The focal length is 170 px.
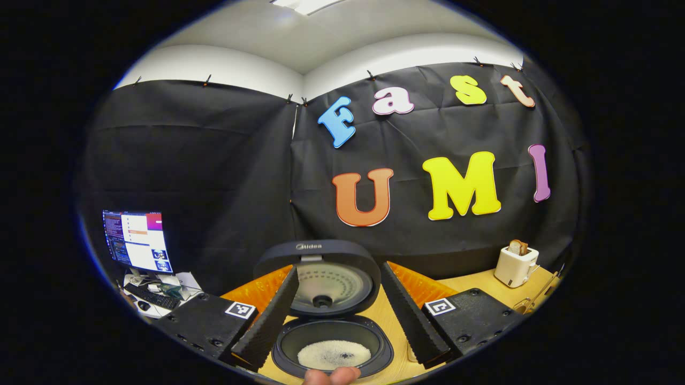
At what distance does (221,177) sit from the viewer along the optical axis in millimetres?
678

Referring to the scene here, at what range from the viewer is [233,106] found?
66.7cm

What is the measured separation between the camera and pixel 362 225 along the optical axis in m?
0.745

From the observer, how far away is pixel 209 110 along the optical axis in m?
0.563

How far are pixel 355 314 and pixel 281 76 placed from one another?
1.973m

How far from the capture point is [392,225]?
0.679 m

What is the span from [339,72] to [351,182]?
1.207m

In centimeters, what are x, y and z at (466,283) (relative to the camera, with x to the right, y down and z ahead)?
(52.4, 42.4, 46.6)

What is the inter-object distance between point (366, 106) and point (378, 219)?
656 mm

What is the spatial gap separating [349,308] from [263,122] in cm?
104.1

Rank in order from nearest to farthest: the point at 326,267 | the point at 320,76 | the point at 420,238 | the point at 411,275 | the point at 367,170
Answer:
the point at 411,275 → the point at 326,267 → the point at 420,238 → the point at 367,170 → the point at 320,76

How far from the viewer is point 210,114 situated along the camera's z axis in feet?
1.877

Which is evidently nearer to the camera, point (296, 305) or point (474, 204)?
point (296, 305)

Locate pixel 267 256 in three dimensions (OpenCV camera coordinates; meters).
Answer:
(-0.099, 0.096, 0.198)

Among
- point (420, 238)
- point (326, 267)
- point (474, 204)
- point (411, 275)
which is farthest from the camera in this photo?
point (420, 238)

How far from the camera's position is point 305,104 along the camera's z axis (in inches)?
39.45

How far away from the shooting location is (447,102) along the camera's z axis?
0.541 meters

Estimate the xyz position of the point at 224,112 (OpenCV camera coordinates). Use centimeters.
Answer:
(-61.0, -48.5, 63.5)

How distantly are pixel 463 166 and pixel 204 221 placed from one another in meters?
1.157

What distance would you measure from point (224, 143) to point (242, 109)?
25.0 centimetres

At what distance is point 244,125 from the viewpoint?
29.38 inches

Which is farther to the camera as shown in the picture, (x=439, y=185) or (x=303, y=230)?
(x=303, y=230)
